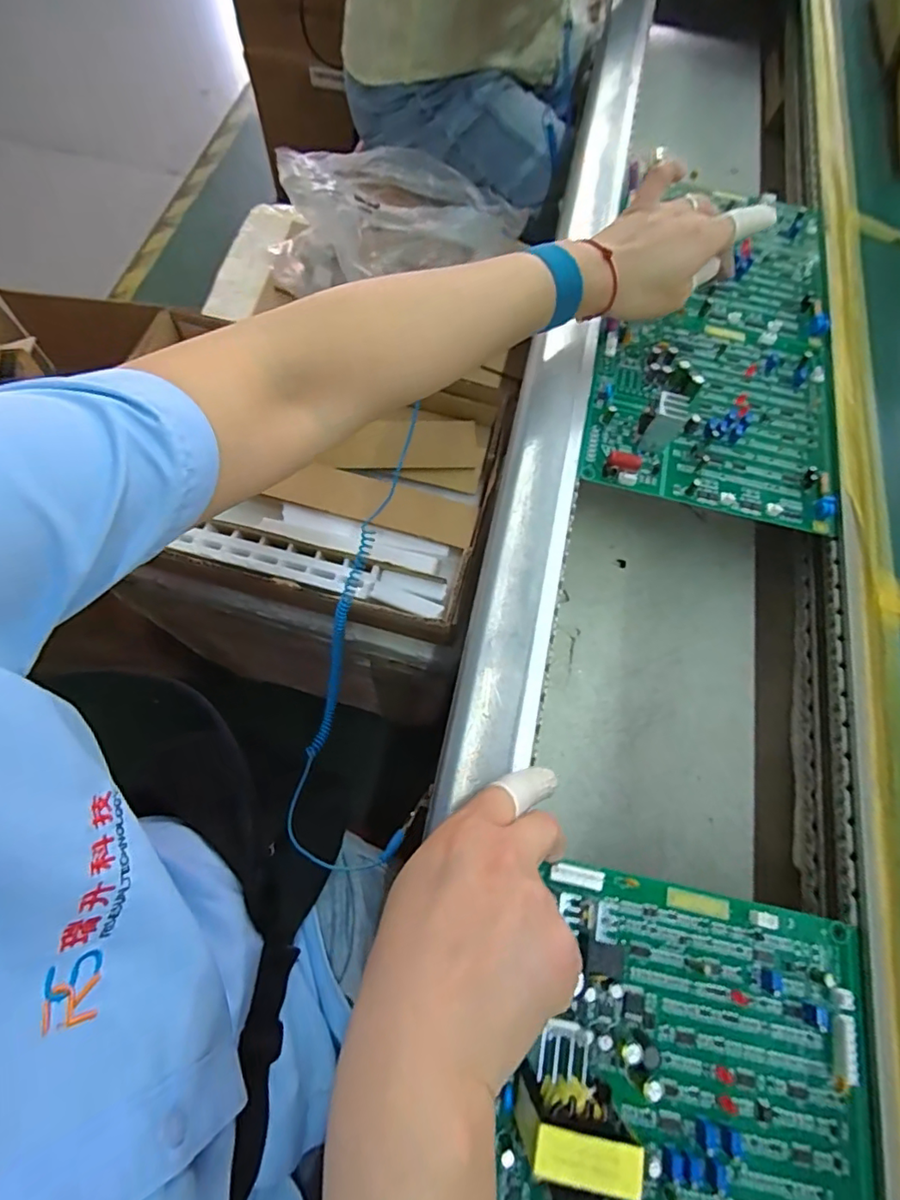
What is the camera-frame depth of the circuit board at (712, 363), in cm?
43.5
